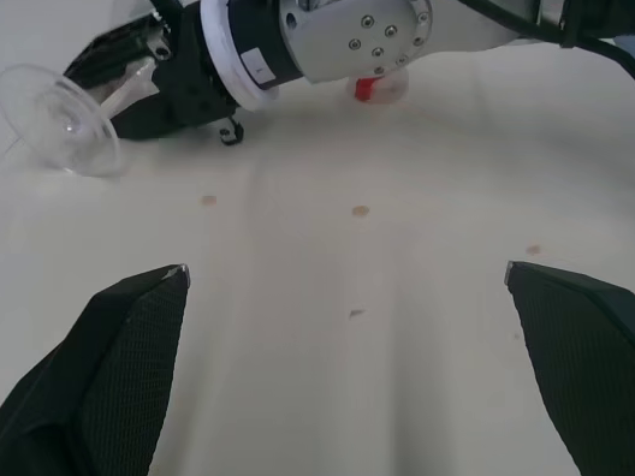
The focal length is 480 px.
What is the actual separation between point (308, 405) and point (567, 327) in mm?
118

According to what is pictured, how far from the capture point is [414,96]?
318 millimetres

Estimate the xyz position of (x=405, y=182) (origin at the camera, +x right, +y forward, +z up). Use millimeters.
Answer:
(49, 263, 31)

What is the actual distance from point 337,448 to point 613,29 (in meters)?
0.21

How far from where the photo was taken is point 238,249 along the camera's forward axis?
0.766ft

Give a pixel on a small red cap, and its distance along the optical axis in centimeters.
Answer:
[365,89], 31.4 centimeters

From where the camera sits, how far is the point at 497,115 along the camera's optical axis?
302 mm

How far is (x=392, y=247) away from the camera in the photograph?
0.23 metres

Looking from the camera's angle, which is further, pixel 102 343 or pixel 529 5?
pixel 529 5

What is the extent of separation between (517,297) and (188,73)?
20.0 centimetres

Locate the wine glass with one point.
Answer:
(54, 120)

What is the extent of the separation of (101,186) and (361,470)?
0.664 ft

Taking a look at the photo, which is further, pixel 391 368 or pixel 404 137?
pixel 404 137

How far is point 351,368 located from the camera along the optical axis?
0.19m

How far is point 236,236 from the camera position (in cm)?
24.0

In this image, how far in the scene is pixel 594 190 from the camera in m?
0.26

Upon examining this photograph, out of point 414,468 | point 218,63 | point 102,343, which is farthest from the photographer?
point 218,63

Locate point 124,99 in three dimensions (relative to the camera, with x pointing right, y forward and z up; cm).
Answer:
(-10.6, 26.1, 7.7)

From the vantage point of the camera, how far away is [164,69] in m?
0.24
